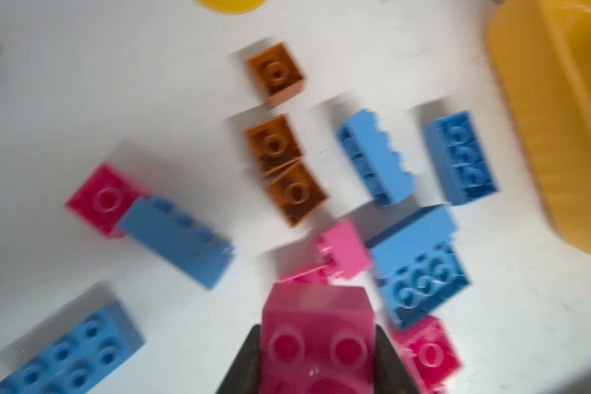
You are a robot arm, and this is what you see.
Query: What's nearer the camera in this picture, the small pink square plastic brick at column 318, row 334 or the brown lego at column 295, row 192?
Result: the small pink square plastic brick
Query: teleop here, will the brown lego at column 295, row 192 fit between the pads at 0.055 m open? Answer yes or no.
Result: yes
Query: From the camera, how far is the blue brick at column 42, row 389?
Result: about 0.152 m
